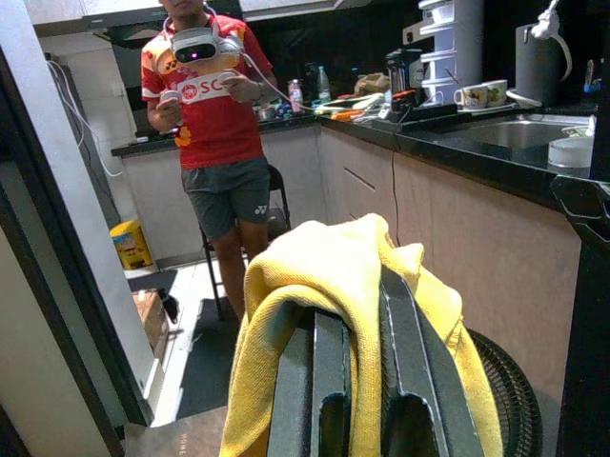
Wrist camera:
farther item, point column 431, row 26 vs point column 445, row 144: point column 431, row 26
z offset point column 220, row 255 from point column 126, row 406: 0.32 m
measured depth of point column 532, row 295: 0.70 m
point column 152, row 379 camera depth: 1.36 m
camera-to-point column 596, row 277 distance: 0.51 m
